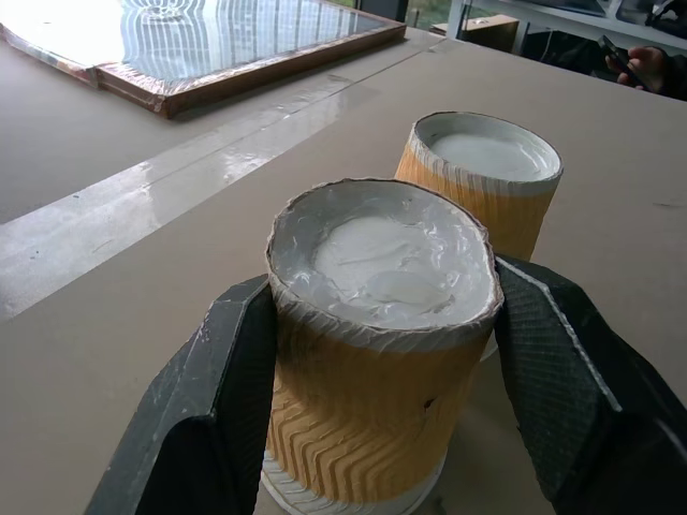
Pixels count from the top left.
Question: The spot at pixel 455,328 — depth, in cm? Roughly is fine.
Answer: About 8 centimetres.

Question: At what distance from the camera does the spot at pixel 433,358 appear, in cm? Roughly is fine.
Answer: About 8 centimetres.

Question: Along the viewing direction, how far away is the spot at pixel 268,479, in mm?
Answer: About 118 millimetres.

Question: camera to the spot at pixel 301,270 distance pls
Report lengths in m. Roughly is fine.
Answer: About 0.10 metres.

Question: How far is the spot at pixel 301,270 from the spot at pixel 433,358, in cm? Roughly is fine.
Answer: About 4 centimetres.

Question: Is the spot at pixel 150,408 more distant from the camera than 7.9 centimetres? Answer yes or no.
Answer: No.

